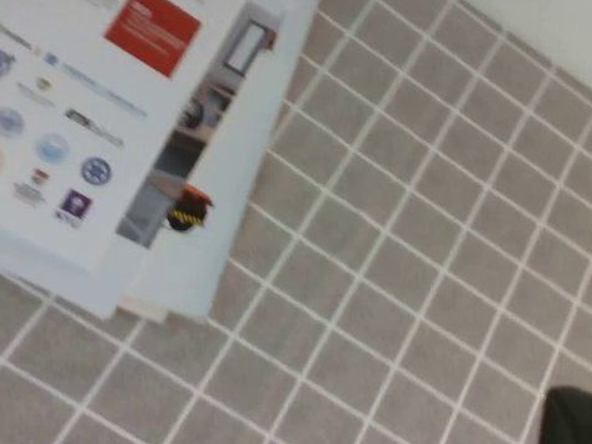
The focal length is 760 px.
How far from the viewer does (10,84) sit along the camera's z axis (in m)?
0.418

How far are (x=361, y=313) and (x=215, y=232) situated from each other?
104 millimetres

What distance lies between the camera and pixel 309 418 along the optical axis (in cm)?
43.5

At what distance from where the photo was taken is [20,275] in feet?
1.310

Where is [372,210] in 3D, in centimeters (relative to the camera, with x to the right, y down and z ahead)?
(5.0, -0.7, 49.6)

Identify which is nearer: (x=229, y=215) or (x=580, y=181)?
(x=229, y=215)

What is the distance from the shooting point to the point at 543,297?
1.703 ft

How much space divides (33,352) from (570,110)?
42.0 centimetres

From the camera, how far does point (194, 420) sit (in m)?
0.412

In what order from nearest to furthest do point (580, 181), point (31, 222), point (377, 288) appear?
point (31, 222)
point (377, 288)
point (580, 181)

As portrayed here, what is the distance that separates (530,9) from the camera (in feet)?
1.845

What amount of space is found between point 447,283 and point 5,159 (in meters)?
0.279

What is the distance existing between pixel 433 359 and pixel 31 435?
239 mm

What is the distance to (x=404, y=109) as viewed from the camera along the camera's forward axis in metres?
0.531

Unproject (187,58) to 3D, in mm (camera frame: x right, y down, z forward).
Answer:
(-67, -101, 472)

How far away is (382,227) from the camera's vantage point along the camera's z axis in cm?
49.4

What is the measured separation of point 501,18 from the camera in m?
0.581

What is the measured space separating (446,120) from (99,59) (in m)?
0.241

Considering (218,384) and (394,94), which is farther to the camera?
(394,94)

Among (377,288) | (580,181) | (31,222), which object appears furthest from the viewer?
(580,181)

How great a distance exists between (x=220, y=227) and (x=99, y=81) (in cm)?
10.9

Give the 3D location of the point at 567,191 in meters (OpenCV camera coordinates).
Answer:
(0.198, -0.022, 0.557)

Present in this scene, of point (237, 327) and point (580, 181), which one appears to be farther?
point (580, 181)
